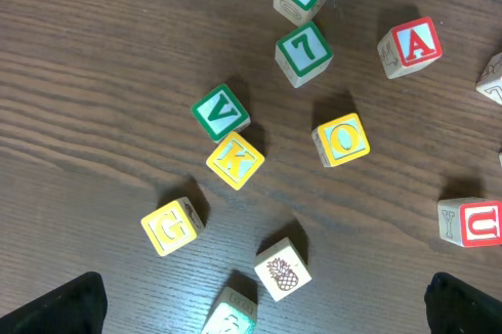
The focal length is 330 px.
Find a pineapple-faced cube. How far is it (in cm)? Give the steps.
Pixel: (282, 270)
Endpoints: (262, 282), (301, 257)
Apparent span = √((301 - 262)² + (282 - 257)²) = 46 px
Physical span ≈ 3.2 cm
Distance = focal length · physical span / apparent span = 330 · 3.2 / 46 = 23.0 cm
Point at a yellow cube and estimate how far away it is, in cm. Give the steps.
Pixel: (236, 159)
Endpoints: (218, 145), (251, 174)
Apparent span = √((251 - 218)² + (174 - 145)²) = 44 px
Physical span ≈ 3.0 cm
Distance = focal length · physical span / apparent span = 330 · 3.0 / 44 = 22.5 cm
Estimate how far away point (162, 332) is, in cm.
26.0
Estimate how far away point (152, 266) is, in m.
0.26
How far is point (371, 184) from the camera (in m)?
0.26
